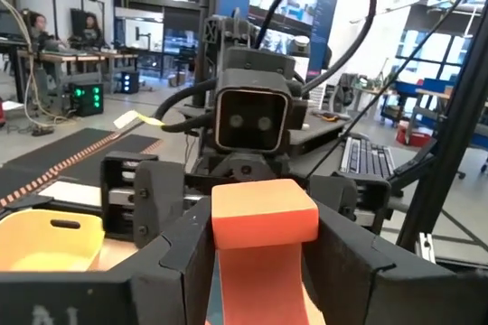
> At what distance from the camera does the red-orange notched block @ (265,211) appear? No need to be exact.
Around 3in.
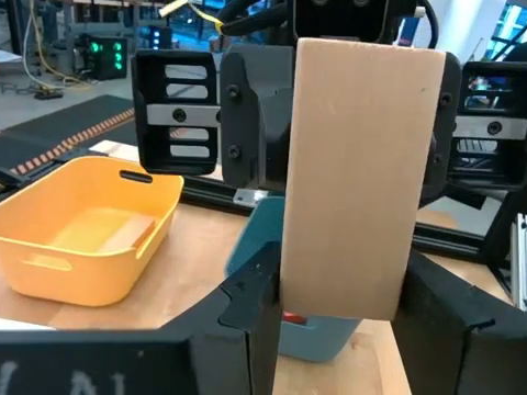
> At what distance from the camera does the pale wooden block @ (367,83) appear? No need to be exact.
Around 3in.
